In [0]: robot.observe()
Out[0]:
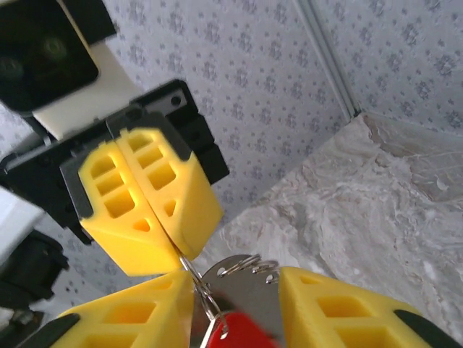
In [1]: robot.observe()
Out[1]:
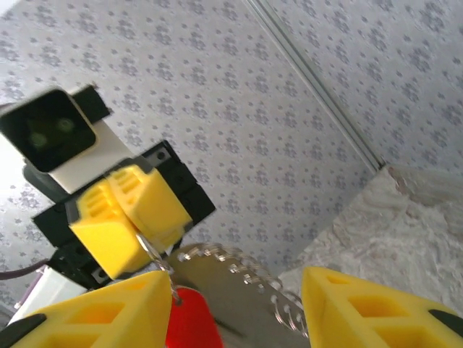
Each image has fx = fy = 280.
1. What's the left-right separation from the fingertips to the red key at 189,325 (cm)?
1.9 centimetres left
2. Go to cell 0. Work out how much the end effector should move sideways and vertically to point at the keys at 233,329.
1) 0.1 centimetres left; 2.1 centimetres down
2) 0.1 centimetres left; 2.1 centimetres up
1)
